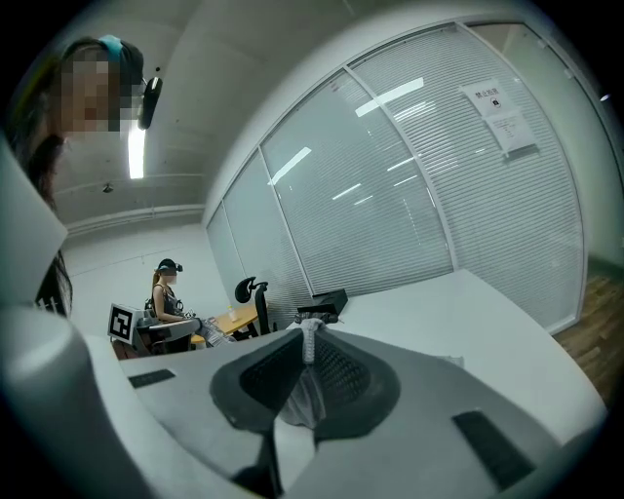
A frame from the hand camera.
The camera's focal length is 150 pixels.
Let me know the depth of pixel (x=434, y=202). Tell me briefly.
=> Close to 0.63 m.
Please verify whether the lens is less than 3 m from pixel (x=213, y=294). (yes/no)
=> Yes
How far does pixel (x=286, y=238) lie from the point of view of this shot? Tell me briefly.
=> Around 1.30 m.
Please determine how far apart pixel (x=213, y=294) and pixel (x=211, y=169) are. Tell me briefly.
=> It comes to 2.16 m.
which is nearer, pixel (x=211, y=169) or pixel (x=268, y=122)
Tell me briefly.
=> It's pixel (x=268, y=122).
